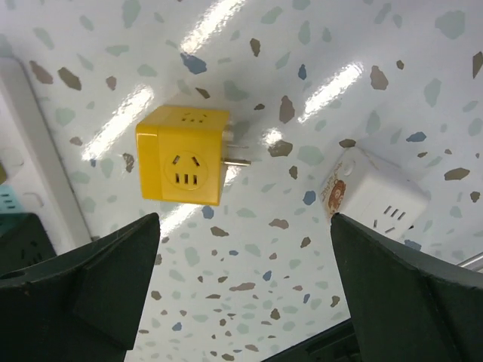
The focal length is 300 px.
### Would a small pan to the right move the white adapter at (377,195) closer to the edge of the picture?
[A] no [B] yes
[A]

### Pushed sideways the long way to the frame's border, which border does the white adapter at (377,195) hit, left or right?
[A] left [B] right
[A]

